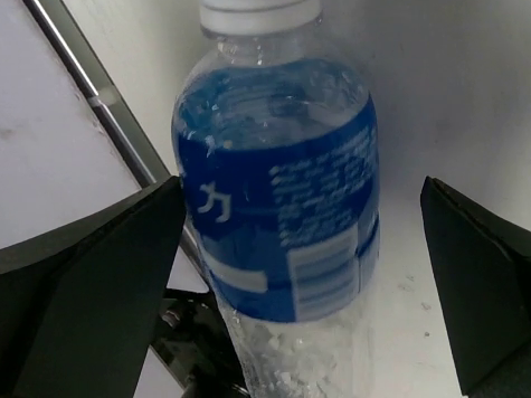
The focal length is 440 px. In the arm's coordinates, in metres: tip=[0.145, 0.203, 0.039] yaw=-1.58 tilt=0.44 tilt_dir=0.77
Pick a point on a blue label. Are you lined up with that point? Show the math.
Blue label: pixel (285, 220)
Going straight down, the gripper lands at: (303, 186)
Error right in the picture: about 0.007 m (as if seen from straight overhead; perspective puts the point's pixel left of the landing spot)
Error up in the picture: about 0.014 m (as if seen from straight overhead; perspective puts the point's pixel below the landing spot)
Picture right, in the arm's axes = (cos(yaw), sin(yaw)) = (cos(-1.58), sin(-1.58)) = (-0.009, -1.000)
Picture up, in the arm's axes = (-sin(yaw), cos(yaw)) = (1.000, -0.009)
Move = error right * picture right + error up * picture up = 0.007 * (-0.009, -1.000) + 0.014 * (1.000, -0.009) = (0.014, -0.007) m
New position = tip + move = (0.145, 0.203) + (0.014, -0.007) = (0.159, 0.196) m
Length of the move = sqrt(0.014^2 + (-0.007)^2) = 0.016 m
Lined up (within 0.02 m)? 0.016 < 0.02, so yes
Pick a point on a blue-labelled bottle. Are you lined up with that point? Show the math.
Blue-labelled bottle: pixel (275, 120)
Going straight down, the gripper lands at: (303, 186)
Error right in the picture: about 0.002 m
Error up in the picture: about 0.040 m
Picture right, in the arm's axes = (cos(yaw), sin(yaw)) = (cos(-1.58), sin(-1.58)) = (-0.009, -1.000)
Picture up, in the arm's axes = (-sin(yaw), cos(yaw)) = (1.000, -0.009)
Move = error right * picture right + error up * picture up = 0.002 * (-0.009, -1.000) + 0.040 * (1.000, -0.009) = (0.040, -0.002) m
New position = tip + move = (0.145, 0.203) + (0.040, -0.002) = (0.185, 0.201) m
Length of the move = sqrt(0.040^2 + (-0.002)^2) = 0.040 m
Lined up (within 0.02 m)? 0.040 >= 0.02, so no
